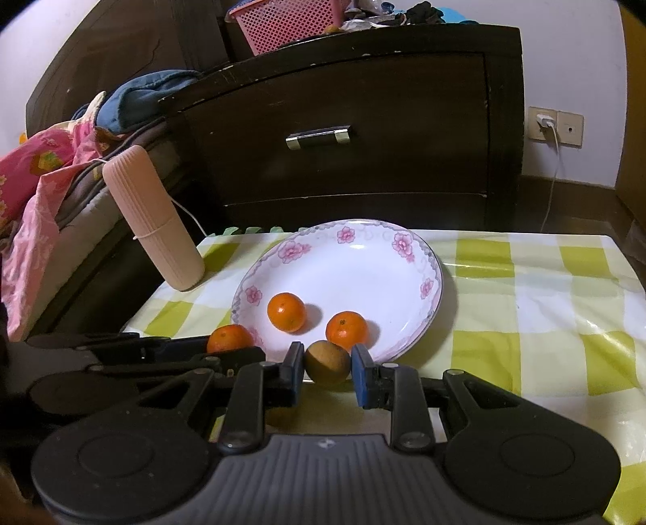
Query: How far away does the surface at x=411, y=54 sit from the point where this was shot in inches? Roughly is fine.
Result: 10
Query: Tell me the depth offset from the surface at x=347, y=388 to the surface at x=232, y=194. Measure in inches. Roughly is fine.
Result: 11
Query: Estimate the camera's range to the surface at x=477, y=314. Measure in inches. Roughly is fine.
Result: 9
Query: Need the farther of the surface at x=357, y=330 and the surface at x=365, y=40 from the camera.
Result: surface at x=365, y=40
